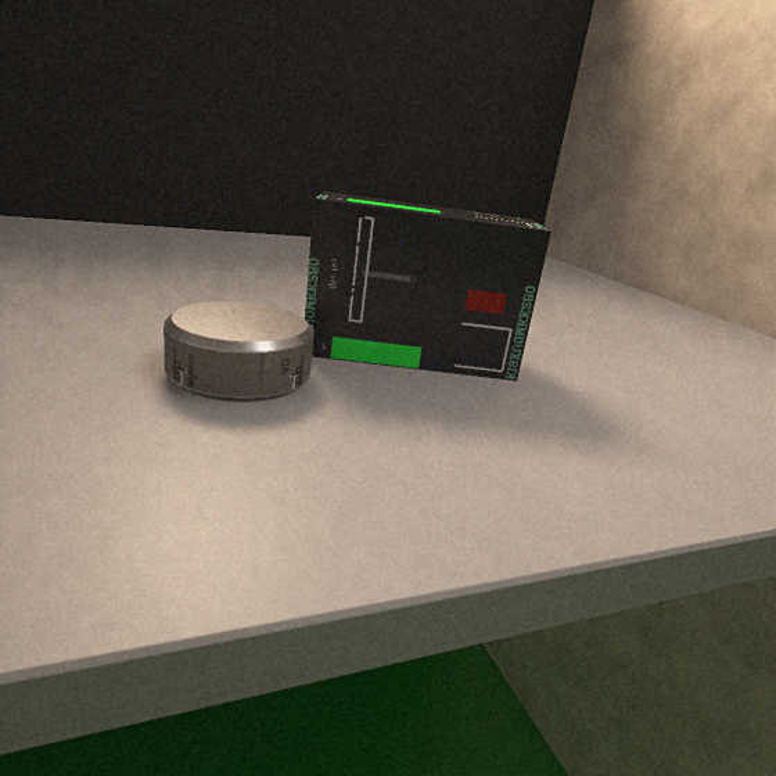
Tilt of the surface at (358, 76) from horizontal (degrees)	90°
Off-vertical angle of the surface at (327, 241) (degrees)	0°
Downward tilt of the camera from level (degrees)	22°
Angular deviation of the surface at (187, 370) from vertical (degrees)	0°
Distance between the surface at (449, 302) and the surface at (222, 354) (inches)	6.1 inches
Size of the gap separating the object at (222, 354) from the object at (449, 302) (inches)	0.5 inches
